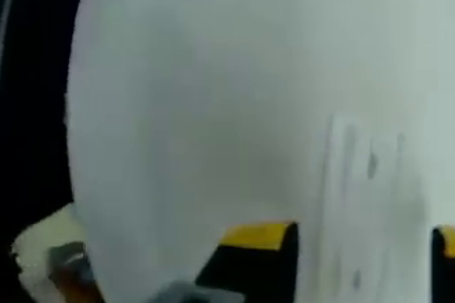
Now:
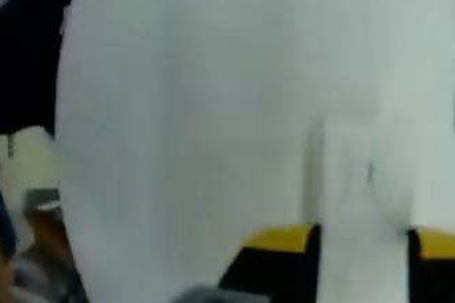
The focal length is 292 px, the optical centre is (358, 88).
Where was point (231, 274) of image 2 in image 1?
on the gripper
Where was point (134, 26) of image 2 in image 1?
[166, 122]
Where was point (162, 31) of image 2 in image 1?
[209, 130]
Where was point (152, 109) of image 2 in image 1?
[218, 229]
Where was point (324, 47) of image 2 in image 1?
[441, 142]
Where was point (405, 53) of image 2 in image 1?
out of view
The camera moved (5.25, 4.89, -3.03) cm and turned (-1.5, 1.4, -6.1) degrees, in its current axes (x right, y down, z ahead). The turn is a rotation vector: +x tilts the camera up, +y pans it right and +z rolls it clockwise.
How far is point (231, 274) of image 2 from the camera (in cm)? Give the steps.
In image 1: it moves with the camera, so can't triangulate
Depth by eye ≈ 6.7 cm
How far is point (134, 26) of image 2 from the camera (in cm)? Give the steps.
In image 1: (166, 122)
Lens distortion: too large to triangulate
Depth by eye ≈ 16.4 cm
